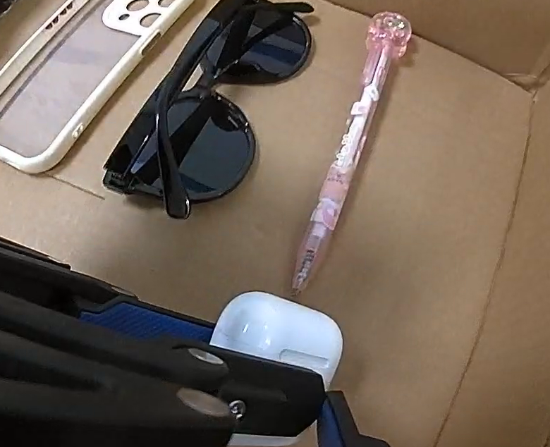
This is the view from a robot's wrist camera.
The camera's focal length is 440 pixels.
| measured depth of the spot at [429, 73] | 0.22 m |
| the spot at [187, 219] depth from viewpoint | 0.19 m |
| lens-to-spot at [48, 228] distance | 0.19 m |
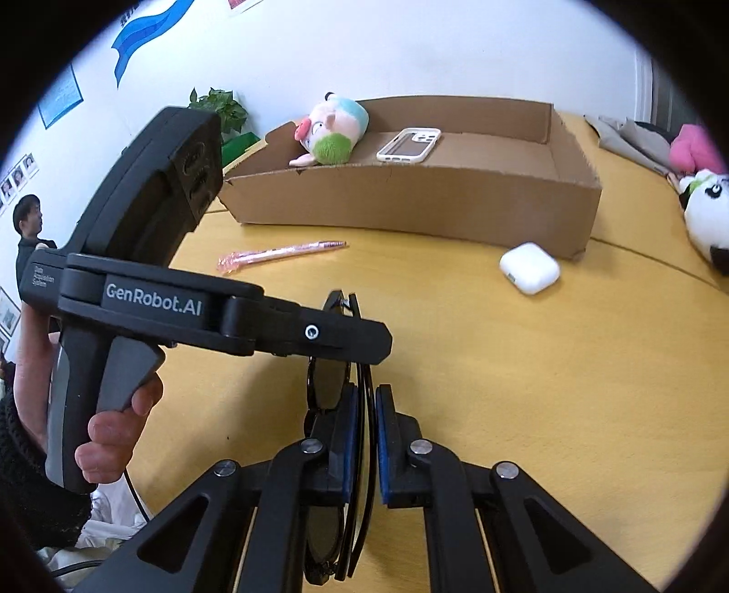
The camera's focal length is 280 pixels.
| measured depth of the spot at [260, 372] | 0.24 m |
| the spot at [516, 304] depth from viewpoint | 0.23 m |
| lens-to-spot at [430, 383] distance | 0.20 m |
